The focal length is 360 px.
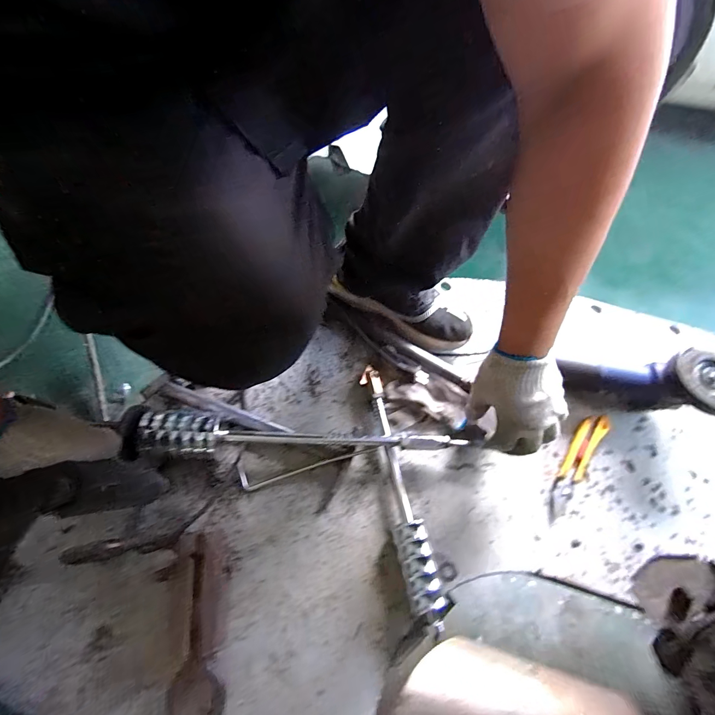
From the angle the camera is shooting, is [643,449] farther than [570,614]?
No

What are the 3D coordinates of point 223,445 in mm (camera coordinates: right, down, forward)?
(-196, 129, 524)

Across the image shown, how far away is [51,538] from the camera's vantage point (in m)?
0.46

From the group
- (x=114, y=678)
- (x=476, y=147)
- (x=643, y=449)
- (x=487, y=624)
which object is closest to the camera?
(x=476, y=147)

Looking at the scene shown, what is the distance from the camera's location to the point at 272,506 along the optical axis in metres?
0.50

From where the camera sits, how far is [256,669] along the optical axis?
0.42 m

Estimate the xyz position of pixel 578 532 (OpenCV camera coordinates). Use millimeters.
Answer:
(314, 248, 507)

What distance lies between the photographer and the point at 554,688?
0.616 feet

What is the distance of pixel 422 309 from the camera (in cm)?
58.1

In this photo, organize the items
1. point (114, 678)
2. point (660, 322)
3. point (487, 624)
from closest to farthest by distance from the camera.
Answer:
point (114, 678) < point (660, 322) < point (487, 624)

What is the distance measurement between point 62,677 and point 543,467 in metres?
0.67

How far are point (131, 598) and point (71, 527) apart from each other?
127 millimetres

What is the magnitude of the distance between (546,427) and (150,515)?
52.8 centimetres

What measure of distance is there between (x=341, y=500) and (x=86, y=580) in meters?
0.34

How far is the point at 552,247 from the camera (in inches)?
12.47

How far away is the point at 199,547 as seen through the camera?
17.00 inches

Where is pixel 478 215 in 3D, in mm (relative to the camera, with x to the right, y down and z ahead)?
(141, -166, 416)

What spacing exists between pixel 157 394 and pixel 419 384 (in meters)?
0.41

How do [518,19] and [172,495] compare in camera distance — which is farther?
[172,495]

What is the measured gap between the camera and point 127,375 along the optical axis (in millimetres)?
1104

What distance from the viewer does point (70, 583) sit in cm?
45.2

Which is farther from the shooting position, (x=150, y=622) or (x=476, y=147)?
(x=150, y=622)

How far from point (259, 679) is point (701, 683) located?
435 millimetres
